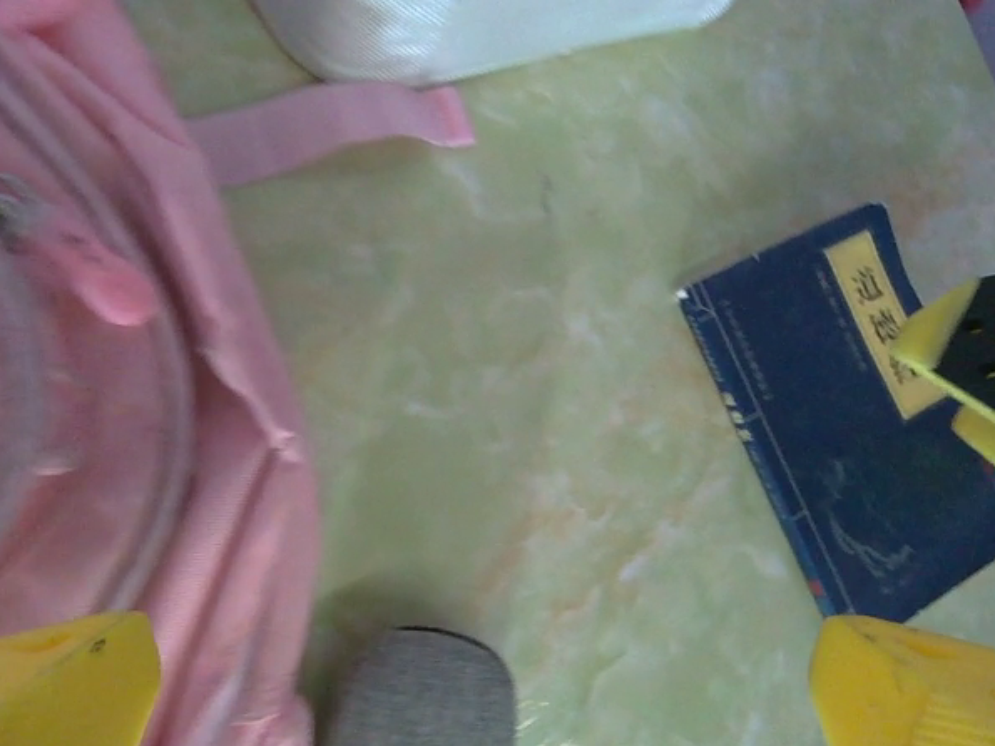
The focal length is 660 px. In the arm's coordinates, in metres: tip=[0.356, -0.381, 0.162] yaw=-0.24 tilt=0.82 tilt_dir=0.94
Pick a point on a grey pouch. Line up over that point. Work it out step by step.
Grey pouch: pixel (417, 721)
Spot straight below the gripper: (328, 576)
Offset right in the image ≈ 0.023 m
Offset up in the image ≈ -0.041 m
Image right, in the arm's axes = (cos(yaw), sin(yaw)) = (cos(-0.24), sin(-0.24)) = (0.971, -0.238)
Image up, in the arm's axes = (-sin(yaw), cos(yaw)) = (0.238, 0.971)
Move = offset right * image right + offset up * image up = 0.023 * (0.971, -0.238) + (-0.041) * (0.238, 0.971) = (0.013, -0.045) m
Goal = tip + move = (0.356, -0.381) + (0.013, -0.045) = (0.369, -0.426) m
Length of the move = sqrt(0.013^2 + (-0.045)^2) = 0.047 m
Lined up to begin with (within 0.02 m)? 0.047 >= 0.02, so no
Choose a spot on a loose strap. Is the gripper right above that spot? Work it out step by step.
Loose strap: pixel (326, 136)
Spot straight below the gripper: (328, 576)
Offset right in the image ≈ -0.013 m
Offset up in the image ≈ 0.159 m
Image right, in the arm's axes = (cos(yaw), sin(yaw)) = (cos(-0.24), sin(-0.24)) = (0.971, -0.238)
Image up, in the arm's axes = (-sin(yaw), cos(yaw)) = (0.238, 0.971)
Move = offset right * image right + offset up * image up = -0.013 * (0.971, -0.238) + 0.159 * (0.238, 0.971) = (0.025, 0.157) m
Goal = tip + move = (0.356, -0.381) + (0.025, 0.157) = (0.381, -0.224) m
Length of the move = sqrt(0.025^2 + 0.157^2) = 0.159 m
Lined up (within 0.02 m)? 0.159 >= 0.02, so no
